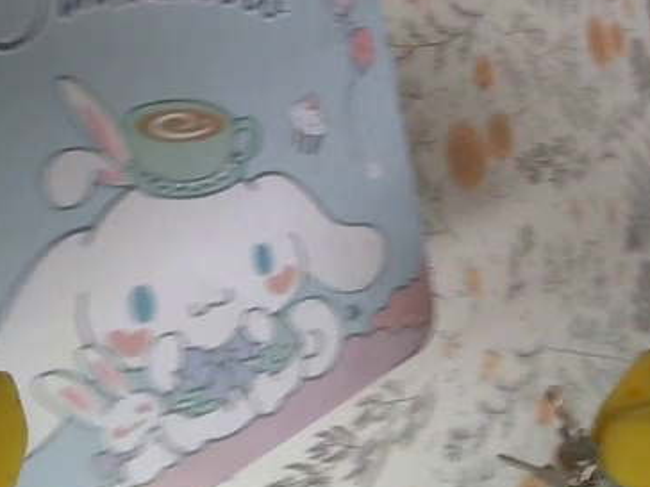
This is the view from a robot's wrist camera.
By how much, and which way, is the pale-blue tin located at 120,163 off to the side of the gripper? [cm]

4.9 cm left

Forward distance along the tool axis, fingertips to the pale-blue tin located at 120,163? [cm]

6.2 cm

